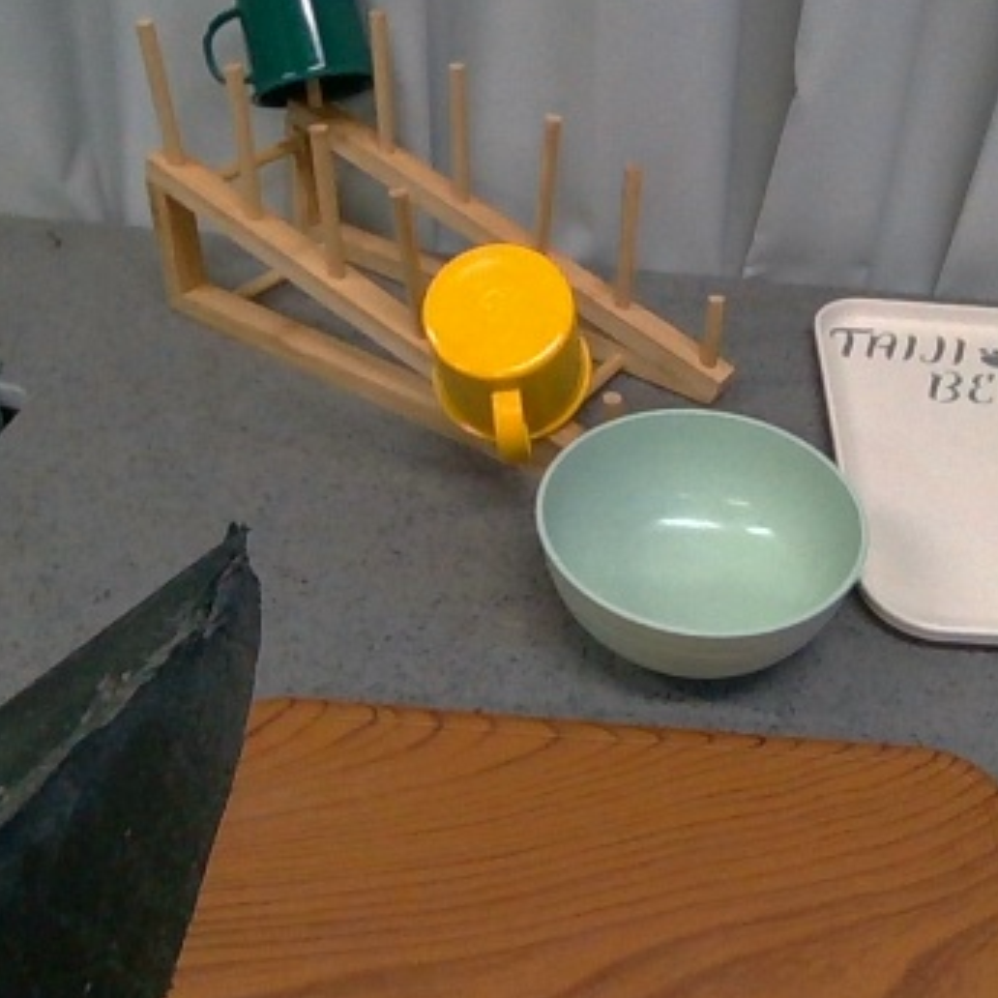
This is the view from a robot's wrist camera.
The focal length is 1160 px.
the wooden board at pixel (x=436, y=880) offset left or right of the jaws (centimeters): 7.2 to the left
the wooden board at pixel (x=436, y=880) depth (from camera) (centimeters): 38.2
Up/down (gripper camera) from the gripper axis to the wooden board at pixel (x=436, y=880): down
